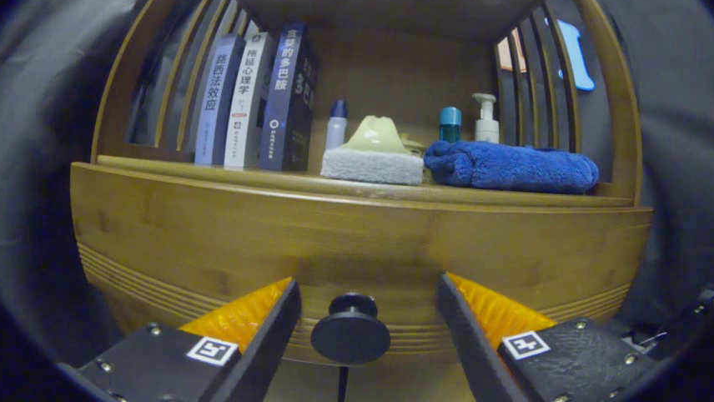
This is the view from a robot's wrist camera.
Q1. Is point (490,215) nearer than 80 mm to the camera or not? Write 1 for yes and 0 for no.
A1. 0

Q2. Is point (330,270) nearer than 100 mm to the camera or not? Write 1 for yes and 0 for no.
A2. 0

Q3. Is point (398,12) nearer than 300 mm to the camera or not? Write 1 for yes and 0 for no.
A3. 0

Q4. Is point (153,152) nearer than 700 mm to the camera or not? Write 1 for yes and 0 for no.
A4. 1

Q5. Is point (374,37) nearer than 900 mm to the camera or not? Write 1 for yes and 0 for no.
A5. 1

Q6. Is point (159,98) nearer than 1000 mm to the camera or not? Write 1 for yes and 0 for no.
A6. 1

